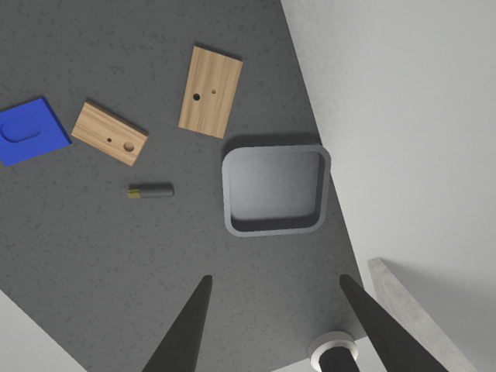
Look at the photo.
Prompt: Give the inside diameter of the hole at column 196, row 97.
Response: about 8 mm

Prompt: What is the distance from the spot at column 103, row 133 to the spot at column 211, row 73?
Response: about 142 mm

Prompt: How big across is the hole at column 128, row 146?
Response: about 12 mm

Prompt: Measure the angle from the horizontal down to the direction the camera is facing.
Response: about 67 degrees

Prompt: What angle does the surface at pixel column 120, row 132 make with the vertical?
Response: about 90 degrees

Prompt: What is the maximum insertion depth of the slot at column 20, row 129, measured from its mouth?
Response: about 5 mm

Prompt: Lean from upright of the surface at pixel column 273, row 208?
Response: about 90 degrees

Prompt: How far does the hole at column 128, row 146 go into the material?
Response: about 8 mm

